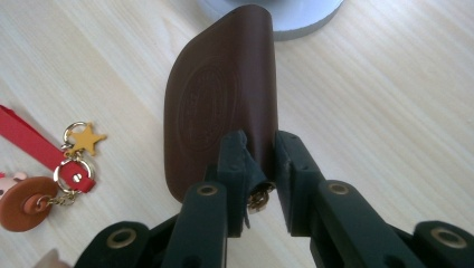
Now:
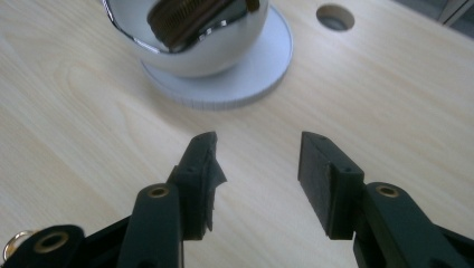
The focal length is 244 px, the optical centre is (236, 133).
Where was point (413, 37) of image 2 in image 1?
out of view
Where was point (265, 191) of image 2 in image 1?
[293, 124]
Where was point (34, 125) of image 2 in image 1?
[86, 30]
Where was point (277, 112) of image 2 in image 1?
[320, 50]
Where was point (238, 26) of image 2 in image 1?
out of view
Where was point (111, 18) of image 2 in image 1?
out of view
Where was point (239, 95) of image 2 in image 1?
[285, 26]
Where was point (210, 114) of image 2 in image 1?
hidden
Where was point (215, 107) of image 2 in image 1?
hidden
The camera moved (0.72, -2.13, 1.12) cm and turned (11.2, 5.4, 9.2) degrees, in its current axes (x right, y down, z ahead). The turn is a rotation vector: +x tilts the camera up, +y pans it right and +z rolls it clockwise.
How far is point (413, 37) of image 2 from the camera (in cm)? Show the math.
Same point in image 1: out of view, so can't triangulate
Estimated depth ≈ 28.9 cm
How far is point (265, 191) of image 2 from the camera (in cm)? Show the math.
Same point in image 1: (293, 124)
Lens distortion: small
With the camera's turn undone = (293, 124) rotated by (-11.2, -5.4, -9.2) degrees = (271, 164)
Disparity in y = 164 − 191 = -27 px
Pixels from centre = 164 − 133 = 31 px
Depth = (focal length × move down − pixels from centre × move ahead) / disparity = (244 × (-2.13) − 31 × 1.12) / (-27) = (-519.72 − 34.72) / (-27) = -554.44 / (-27) = 20.5 cm
